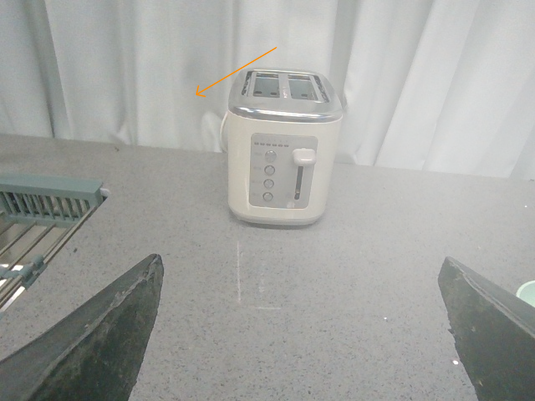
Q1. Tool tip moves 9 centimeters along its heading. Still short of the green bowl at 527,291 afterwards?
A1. Yes

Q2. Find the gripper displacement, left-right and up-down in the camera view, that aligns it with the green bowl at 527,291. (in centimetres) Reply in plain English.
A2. 27 centimeters to the right and 20 centimeters down, roughly.

